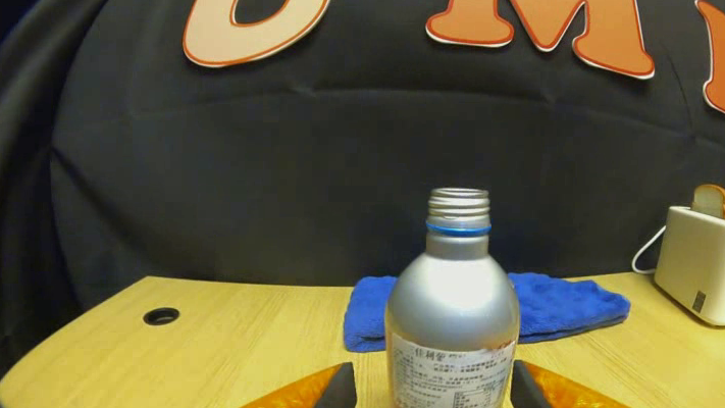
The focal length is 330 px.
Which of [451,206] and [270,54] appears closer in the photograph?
[451,206]

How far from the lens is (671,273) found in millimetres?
301

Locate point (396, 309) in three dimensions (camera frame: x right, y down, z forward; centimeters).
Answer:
(1.1, 4.3, 11.0)

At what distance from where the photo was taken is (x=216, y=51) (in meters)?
0.357

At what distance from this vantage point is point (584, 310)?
26.0cm

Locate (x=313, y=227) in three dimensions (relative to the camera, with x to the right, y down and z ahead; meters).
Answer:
(-0.062, 0.033, 0.402)

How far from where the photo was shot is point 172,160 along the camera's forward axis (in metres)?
0.395

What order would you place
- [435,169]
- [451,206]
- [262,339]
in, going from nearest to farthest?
[451,206] → [262,339] → [435,169]

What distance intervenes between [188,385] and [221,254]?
0.237 meters

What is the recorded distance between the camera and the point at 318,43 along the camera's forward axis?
1.121ft

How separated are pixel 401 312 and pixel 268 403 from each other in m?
0.070

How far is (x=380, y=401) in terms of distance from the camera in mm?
197

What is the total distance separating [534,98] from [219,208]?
1.398ft

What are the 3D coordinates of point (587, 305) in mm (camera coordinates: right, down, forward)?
(237, 121, 270)

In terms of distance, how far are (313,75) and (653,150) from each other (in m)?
0.491

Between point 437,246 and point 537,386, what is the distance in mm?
81

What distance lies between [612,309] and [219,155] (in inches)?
19.82

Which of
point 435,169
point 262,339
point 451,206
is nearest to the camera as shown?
point 451,206

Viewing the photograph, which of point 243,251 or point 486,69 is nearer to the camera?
point 486,69

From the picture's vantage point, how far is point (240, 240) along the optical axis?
1.358 feet

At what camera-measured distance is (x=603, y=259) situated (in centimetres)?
40.3

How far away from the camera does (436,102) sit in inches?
13.74
